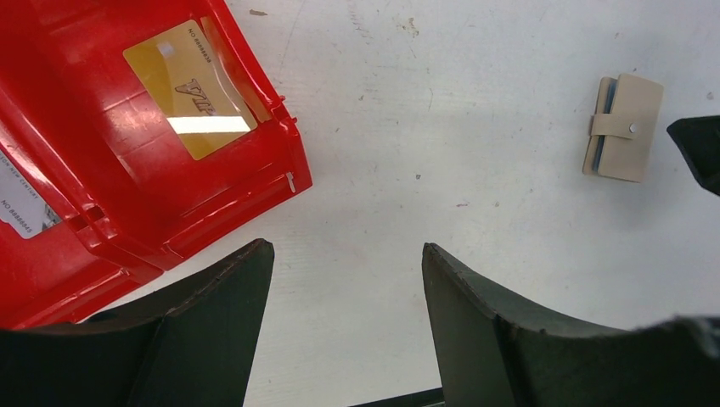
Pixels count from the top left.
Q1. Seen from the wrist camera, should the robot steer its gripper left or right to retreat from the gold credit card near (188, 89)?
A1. right

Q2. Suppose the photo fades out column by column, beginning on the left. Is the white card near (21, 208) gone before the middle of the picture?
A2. yes

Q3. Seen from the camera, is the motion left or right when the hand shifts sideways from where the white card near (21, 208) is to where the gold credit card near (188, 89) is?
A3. right

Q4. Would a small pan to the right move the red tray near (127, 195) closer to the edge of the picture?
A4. yes

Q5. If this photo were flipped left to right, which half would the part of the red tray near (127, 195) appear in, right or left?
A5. right

